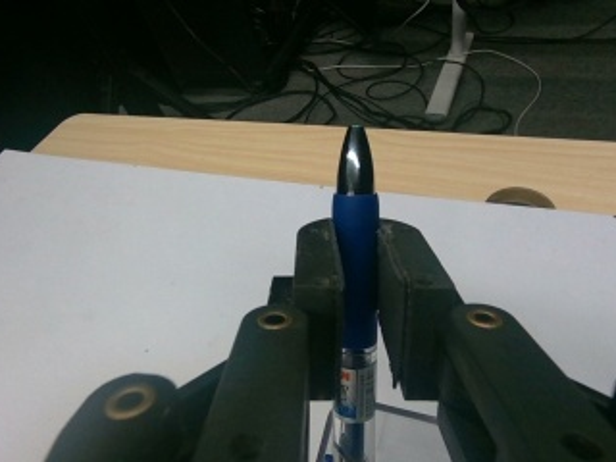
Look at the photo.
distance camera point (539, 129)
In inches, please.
48.6
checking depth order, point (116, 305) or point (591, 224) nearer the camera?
point (591, 224)
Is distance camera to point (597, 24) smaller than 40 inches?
Nope
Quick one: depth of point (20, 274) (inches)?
13.9
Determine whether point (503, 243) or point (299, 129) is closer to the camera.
point (503, 243)
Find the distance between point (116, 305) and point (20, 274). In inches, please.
4.4
